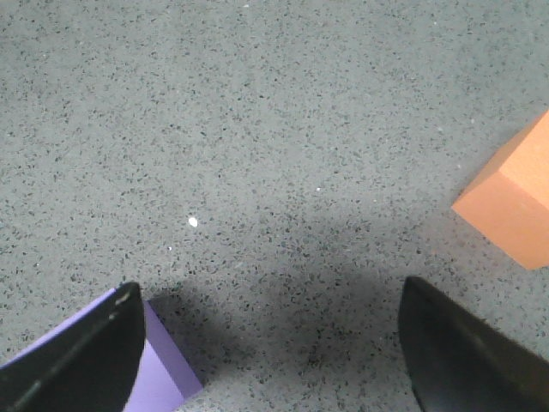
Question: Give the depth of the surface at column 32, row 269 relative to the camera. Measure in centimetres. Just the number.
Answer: 26

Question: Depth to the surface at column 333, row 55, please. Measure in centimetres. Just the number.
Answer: 31

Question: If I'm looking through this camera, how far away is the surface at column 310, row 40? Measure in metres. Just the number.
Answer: 0.32

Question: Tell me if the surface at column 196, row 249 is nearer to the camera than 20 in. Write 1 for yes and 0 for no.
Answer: 1

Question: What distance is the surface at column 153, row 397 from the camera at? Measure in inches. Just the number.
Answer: 7

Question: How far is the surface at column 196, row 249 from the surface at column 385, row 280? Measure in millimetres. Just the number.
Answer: 118

